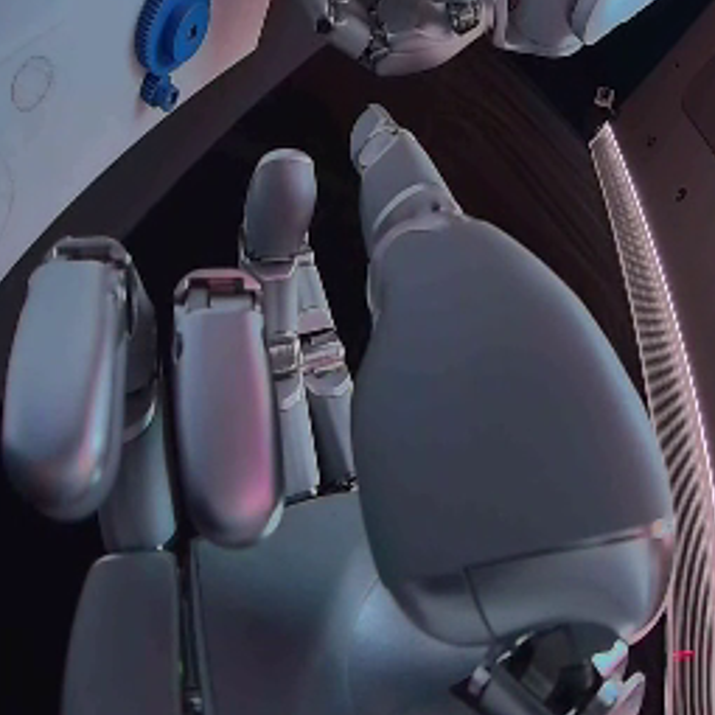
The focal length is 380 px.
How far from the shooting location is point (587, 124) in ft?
7.20

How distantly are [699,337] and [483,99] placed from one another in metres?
1.35

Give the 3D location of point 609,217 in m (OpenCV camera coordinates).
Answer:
(1.580, -0.648, 1.953)

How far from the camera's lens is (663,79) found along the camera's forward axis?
1.79 metres

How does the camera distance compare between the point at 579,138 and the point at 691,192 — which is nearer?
the point at 691,192

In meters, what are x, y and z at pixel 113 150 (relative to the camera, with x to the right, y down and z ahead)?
(-0.170, -0.105, 0.211)

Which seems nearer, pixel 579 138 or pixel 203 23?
pixel 203 23

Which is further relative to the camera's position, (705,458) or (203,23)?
(705,458)

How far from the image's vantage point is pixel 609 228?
6.275ft

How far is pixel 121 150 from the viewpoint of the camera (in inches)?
8.64

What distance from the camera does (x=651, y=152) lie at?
1754 millimetres

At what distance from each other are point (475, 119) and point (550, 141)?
82.3cm

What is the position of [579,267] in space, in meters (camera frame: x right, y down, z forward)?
(0.981, -0.289, 1.471)

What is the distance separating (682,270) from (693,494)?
2.898 ft

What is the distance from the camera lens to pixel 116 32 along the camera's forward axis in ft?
0.48

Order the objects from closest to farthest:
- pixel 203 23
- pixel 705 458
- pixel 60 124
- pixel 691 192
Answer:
1. pixel 60 124
2. pixel 203 23
3. pixel 705 458
4. pixel 691 192

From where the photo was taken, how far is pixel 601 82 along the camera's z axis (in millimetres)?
2031

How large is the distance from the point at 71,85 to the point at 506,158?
164.7 cm

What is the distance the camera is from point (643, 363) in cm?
143.7

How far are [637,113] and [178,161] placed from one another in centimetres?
296.7

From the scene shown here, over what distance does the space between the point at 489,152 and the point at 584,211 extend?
80.7 cm

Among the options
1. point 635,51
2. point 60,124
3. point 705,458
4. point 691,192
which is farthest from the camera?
point 635,51

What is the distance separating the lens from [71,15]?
0.11 meters
